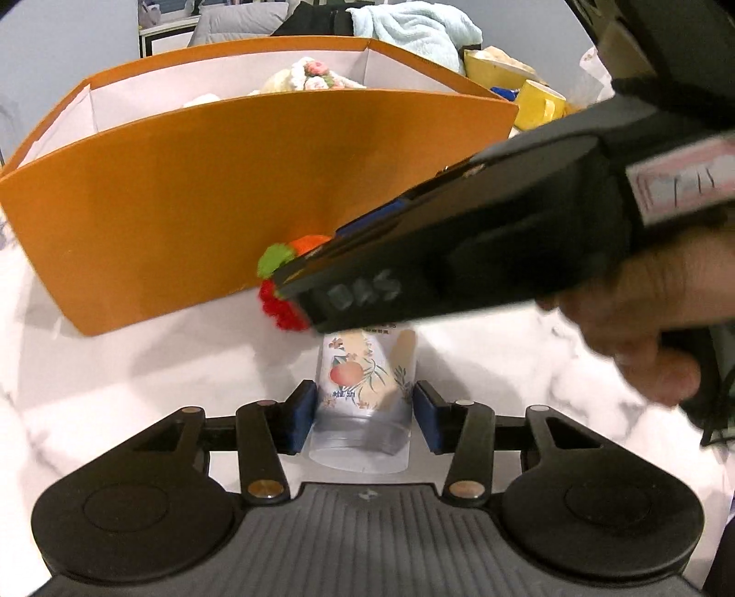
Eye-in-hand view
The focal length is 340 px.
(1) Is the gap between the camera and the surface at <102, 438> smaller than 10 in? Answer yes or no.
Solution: Yes.
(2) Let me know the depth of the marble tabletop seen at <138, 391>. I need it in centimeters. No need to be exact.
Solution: That's 14 cm.
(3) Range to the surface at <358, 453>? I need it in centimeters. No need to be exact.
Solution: 11 cm or so.
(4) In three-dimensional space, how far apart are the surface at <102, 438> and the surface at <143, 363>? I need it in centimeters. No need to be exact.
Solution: Around 5 cm, point to point.
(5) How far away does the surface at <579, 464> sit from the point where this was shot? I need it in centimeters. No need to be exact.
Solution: Approximately 6 cm.
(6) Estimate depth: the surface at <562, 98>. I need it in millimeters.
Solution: Roughly 408 mm.
